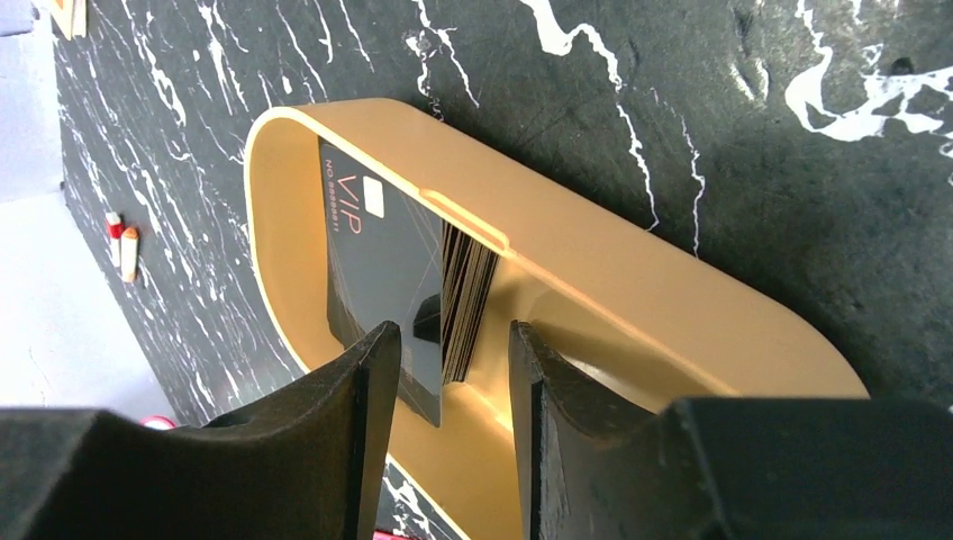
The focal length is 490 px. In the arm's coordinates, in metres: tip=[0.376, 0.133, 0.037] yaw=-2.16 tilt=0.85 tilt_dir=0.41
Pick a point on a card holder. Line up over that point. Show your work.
Card holder: at (646, 317)
Going straight down, the gripper lands at: (451, 332)
Offset right in the picture ~ 0.064 m
Offset up in the picture ~ 0.038 m
Picture right, in the arm's axes = (cos(yaw), sin(yaw)) = (cos(-2.16), sin(-2.16)) = (-0.556, -0.831)
Picture up, in the arm's axes = (-sin(yaw), cos(yaw)) = (0.831, -0.556)
Move = offset right * picture right + offset up * picture up = 0.064 * (-0.556, -0.831) + 0.038 * (0.831, -0.556) = (-0.004, -0.074) m
New position = tip + move = (0.376, 0.133) + (-0.004, -0.074) = (0.372, 0.059) m
Distance to move = sqrt((-0.004)**2 + (-0.074)**2) = 0.074 m
Already lined up (within 0.02 m)? 0.074 >= 0.02, so no
